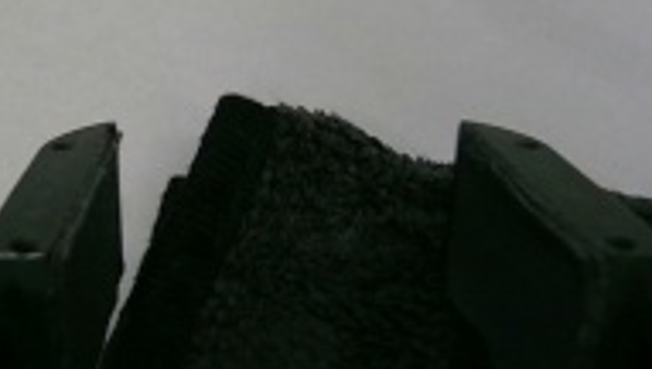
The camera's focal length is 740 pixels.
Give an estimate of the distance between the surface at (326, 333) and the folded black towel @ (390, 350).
About 0.008 m apart.
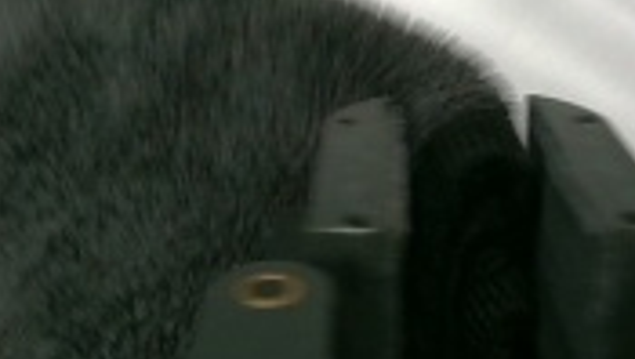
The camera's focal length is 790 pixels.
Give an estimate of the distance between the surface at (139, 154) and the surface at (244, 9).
About 0.031 m apart.
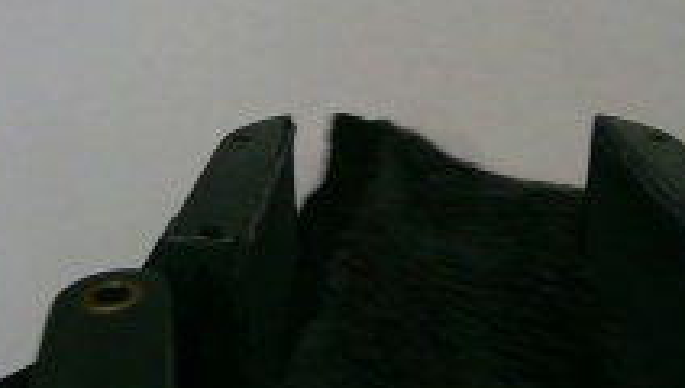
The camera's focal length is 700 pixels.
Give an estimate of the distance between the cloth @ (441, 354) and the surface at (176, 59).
About 0.108 m apart.
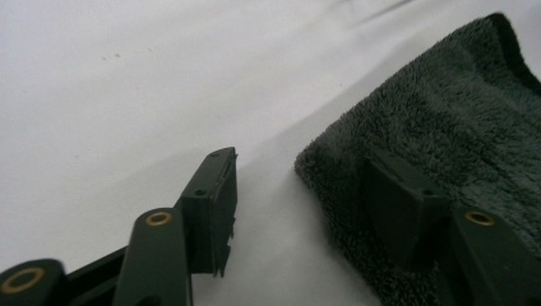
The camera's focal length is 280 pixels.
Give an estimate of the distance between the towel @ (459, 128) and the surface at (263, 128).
About 0.083 m apart.
